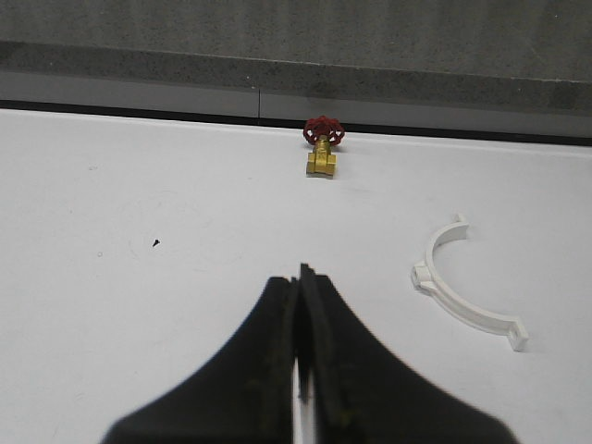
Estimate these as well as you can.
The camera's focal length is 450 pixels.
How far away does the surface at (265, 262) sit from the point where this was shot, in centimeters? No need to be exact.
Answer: Approximately 45 cm.
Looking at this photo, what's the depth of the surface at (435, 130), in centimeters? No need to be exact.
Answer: It's roughly 64 cm from the lens.
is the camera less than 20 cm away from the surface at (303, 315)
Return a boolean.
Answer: true
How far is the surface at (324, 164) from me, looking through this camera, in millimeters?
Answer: 540 mm from the camera.
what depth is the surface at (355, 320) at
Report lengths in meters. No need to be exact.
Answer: The depth is 0.10 m.
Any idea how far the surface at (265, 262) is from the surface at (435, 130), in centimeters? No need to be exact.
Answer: It comes to 33 cm.
